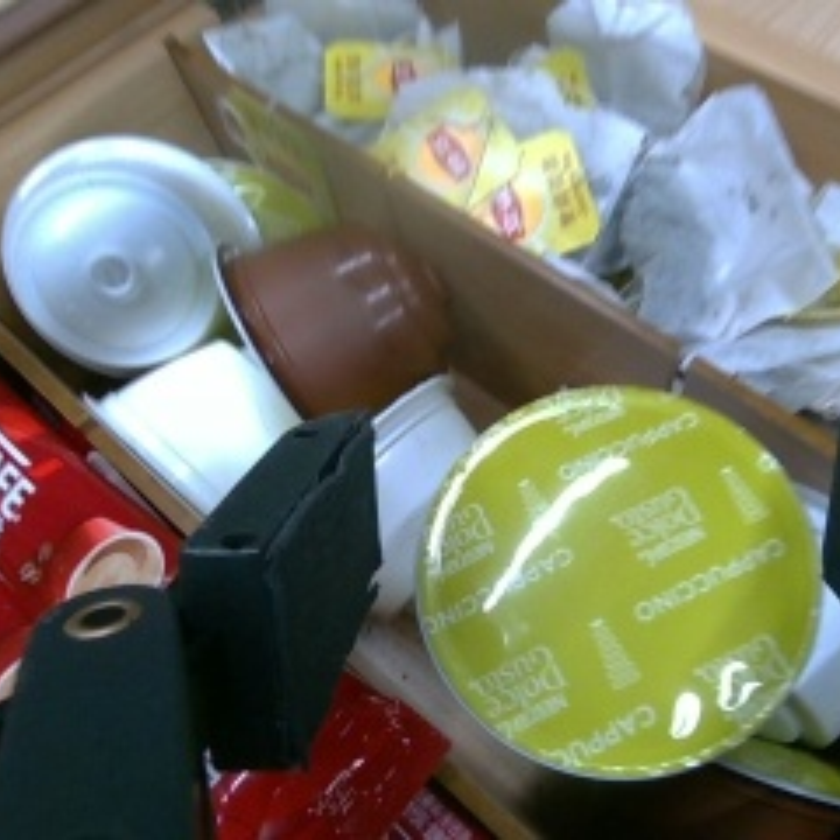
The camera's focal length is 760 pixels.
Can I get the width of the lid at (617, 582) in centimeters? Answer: 4.5
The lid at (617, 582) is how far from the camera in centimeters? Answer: 8.3
